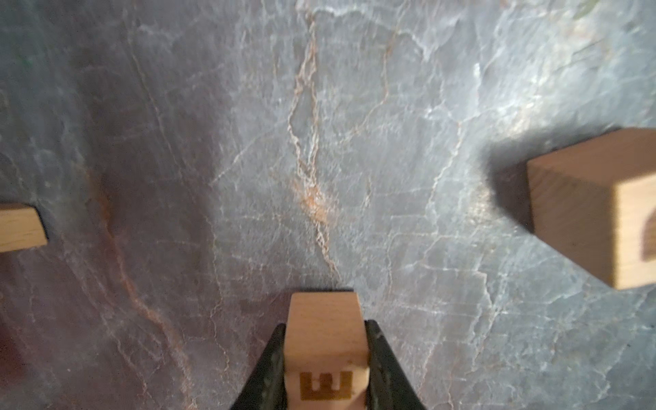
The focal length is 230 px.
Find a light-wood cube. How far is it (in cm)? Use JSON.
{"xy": [593, 181], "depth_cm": 5.9}
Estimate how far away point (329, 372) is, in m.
0.077
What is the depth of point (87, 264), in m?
0.122
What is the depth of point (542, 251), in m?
0.092
